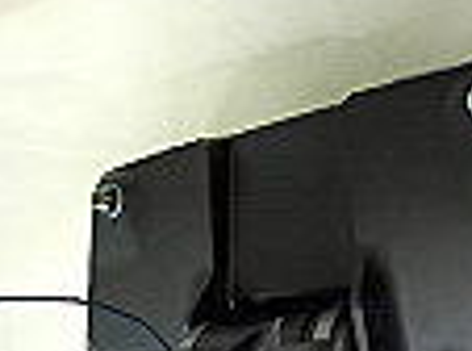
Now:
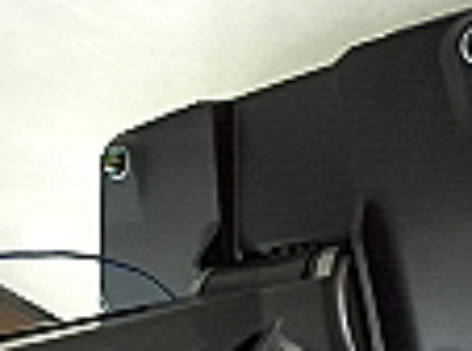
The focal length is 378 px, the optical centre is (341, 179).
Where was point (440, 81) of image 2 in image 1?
[446, 136]
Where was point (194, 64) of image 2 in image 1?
[193, 89]
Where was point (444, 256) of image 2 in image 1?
[448, 324]
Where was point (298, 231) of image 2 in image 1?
[296, 285]
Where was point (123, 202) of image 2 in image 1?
[114, 244]
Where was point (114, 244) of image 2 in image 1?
[105, 288]
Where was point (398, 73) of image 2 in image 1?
[402, 125]
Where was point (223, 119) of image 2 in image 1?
[219, 158]
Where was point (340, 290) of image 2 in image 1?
out of view
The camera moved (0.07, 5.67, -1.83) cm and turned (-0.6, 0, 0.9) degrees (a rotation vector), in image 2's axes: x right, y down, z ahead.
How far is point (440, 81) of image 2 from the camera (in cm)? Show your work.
Match in image 1: (446, 136)
Lens distortion: small
With the camera's turn undone = (446, 136) rotated by (0.6, 0, -0.9) degrees = (445, 130)
Parallax in y = 130 - 81 = 49 px
Pixels from centre = 130 - 179 = -49 px
Depth = (focal length × move down - pixels from centre × move ahead) / parallax = (378 × 5.67 - (-49) × (-1.83)) / 49 = (2143.26 - 89.67) / 49 = 2053.59 / 49 = 41.9 cm
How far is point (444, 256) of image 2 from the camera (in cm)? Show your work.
Match in image 1: (448, 324)
Lens distortion: small
With the camera's turn undone = (448, 324) rotated by (0.6, 0, -0.9) degrees = (450, 318)
Parallax in y = 318 - 256 = 62 px
Pixels from centre = 318 - 179 = 139 px
Depth = (focal length × move down - pixels from centre × move ahead) / parallax = (378 × 5.67 - 139 × (-1.83)) / 62 = (2143.26 - (-254.37)) / 62 = 2397.63 / 62 = 38.7 cm
